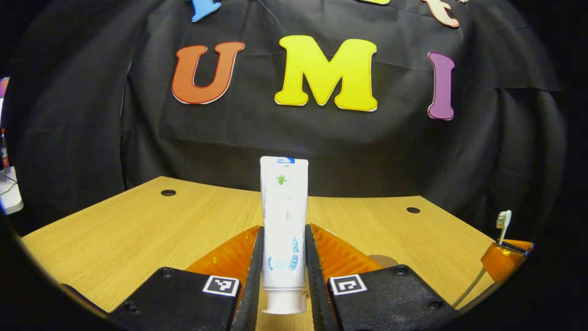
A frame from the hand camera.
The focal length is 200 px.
The toothpaste at pixel (283, 217) has a depth from the camera of 131 mm.
The point at (290, 186) has a depth from the camera of 138 mm.
The point at (124, 158) has a depth from the camera of 576 mm.
The point at (322, 200) has a depth from the camera of 602 mm.
The point at (370, 10) has a depth from the camera of 497 mm.
The point at (280, 137) has a depth from the camera of 615 mm.
From the look of it, the point at (159, 259) is 241 mm from the camera.
